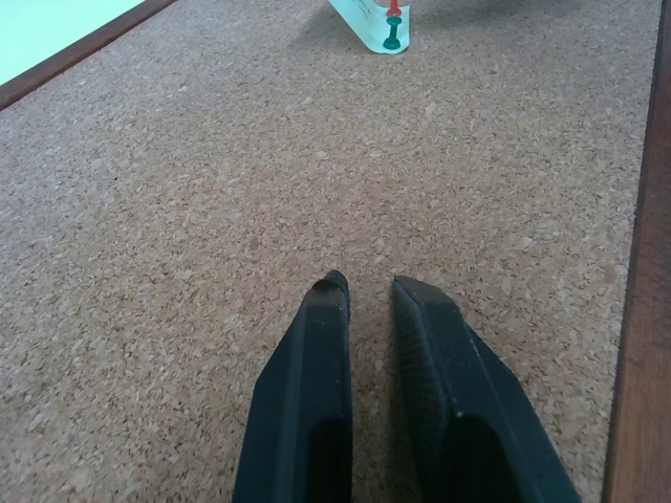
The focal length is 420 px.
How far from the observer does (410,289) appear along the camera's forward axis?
0.094 meters

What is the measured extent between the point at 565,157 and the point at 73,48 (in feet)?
0.815

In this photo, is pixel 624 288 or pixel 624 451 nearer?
pixel 624 451

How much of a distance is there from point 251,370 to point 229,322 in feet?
0.050

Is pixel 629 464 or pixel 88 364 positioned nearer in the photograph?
pixel 629 464

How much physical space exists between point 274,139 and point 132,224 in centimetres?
5.7

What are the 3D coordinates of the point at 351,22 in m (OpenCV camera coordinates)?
(0.007, -0.103, 0.183)

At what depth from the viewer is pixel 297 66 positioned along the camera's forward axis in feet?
0.603

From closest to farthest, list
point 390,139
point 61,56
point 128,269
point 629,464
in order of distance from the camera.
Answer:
point 629,464 → point 128,269 → point 390,139 → point 61,56

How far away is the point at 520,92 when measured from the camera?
0.504ft

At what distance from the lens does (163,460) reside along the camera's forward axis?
0.289 ft

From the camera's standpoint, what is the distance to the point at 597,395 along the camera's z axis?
8.6 cm

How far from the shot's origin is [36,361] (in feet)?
0.349

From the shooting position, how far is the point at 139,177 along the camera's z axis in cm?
14.8

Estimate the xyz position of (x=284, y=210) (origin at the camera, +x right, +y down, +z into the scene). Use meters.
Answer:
(-0.016, -0.013, 0.129)

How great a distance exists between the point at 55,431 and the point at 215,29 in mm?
203

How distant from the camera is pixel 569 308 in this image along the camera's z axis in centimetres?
9.8

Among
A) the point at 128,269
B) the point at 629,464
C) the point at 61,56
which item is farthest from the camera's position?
the point at 61,56

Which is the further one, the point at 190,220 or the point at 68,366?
the point at 190,220

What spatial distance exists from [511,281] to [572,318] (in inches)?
0.63

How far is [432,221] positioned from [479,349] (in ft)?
0.174

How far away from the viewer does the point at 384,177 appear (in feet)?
0.437

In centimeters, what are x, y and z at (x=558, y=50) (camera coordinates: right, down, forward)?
(9.2, -8.4, 16.9)
